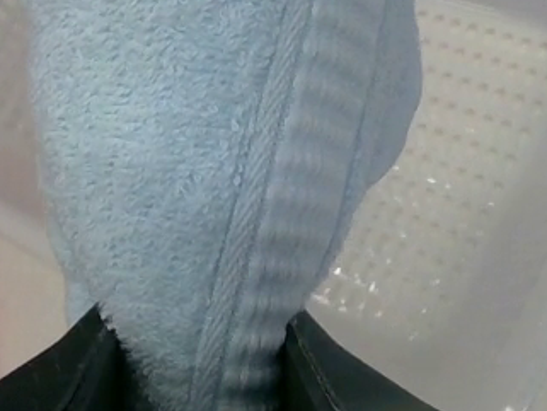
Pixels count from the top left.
| the surface at (149, 159) camera depth | 101 millimetres |
| farther target (the surface at (440, 376), the surface at (309, 16)) | the surface at (440, 376) |
| more remote of the surface at (498, 299) and the surface at (292, 239) | the surface at (498, 299) |
| the surface at (292, 239) to the surface at (21, 243) straight line | 261 millimetres |
| the surface at (103, 347) / the surface at (440, 376) distance | 253 millimetres |
| camera range to the surface at (103, 347) | 98 millimetres |
| distance camera to the surface at (21, 243) | 333 millimetres |
| measured distance the surface at (149, 159) to the surface at (498, 299) | 235 millimetres |
